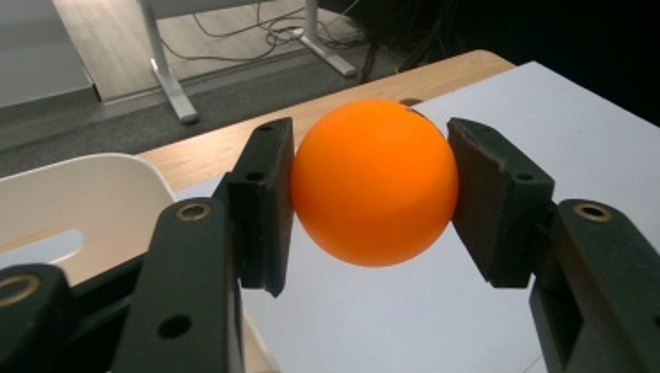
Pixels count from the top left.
the ball at pixel column 373, row 180 camera range = 0.09 m
depth diff the spot at column 183, row 29 - the spot at column 359, row 283 = 1.86 m
sensor-to-spot at column 355, row 68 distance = 1.98 m
closer to camera (the spot at column 210, row 2 vs the spot at column 346, row 357) = The spot at column 346, row 357
